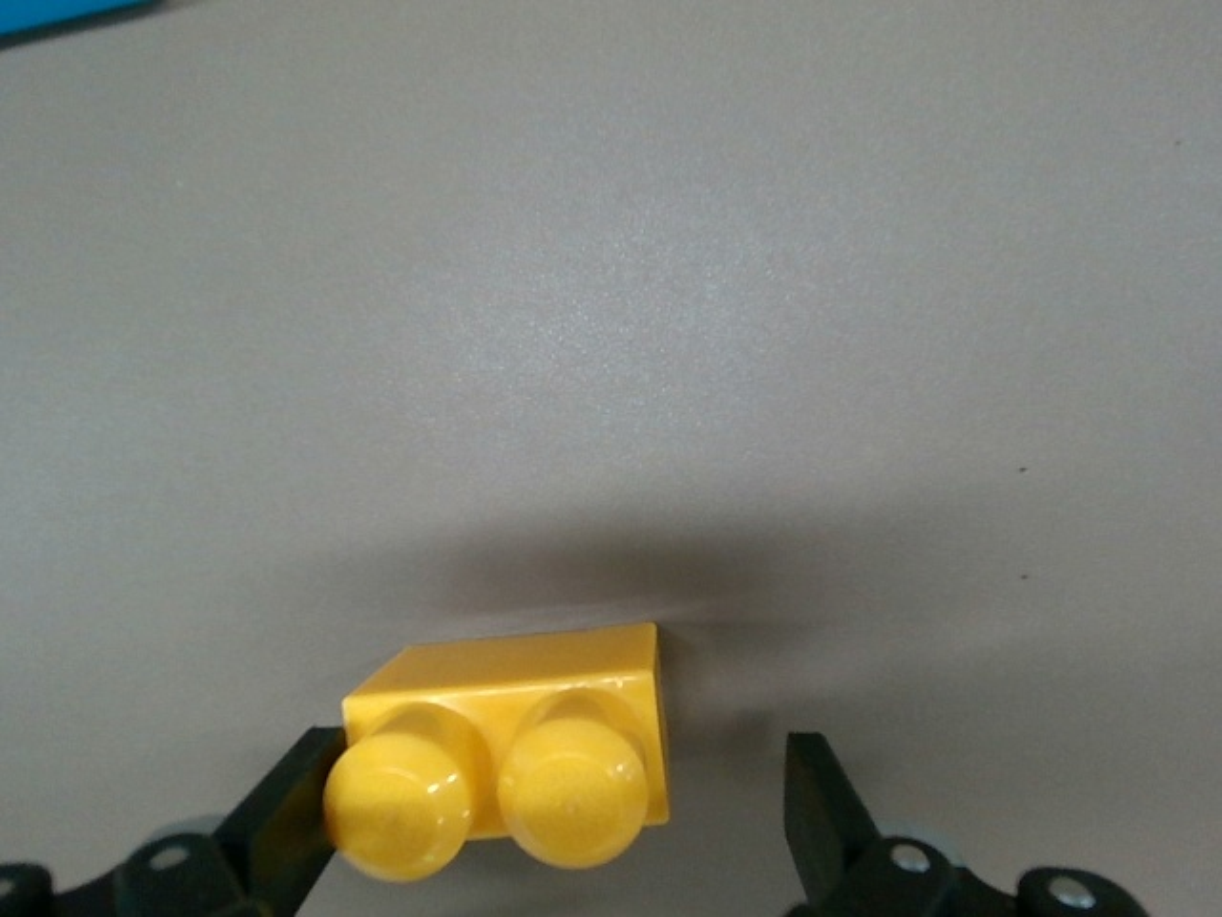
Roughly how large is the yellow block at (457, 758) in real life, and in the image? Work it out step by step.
Actual span: about 6.2 cm
Edges: (335, 769), (662, 741)
Span in pixels = sqrt((662 - 335)^2 + (769 - 741)^2) = 328 px
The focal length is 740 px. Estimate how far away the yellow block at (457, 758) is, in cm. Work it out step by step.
Depth = focal length * actual span / span in pixels = 740 * 6.2 / 328 = 14.0 cm
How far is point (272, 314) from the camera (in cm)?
18.1
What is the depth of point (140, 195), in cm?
18.1
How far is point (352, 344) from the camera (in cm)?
18.0
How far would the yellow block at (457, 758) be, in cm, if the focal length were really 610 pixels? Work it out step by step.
Depth = focal length * actual span / span in pixels = 610 * 6.2 / 328 = 11.5 cm
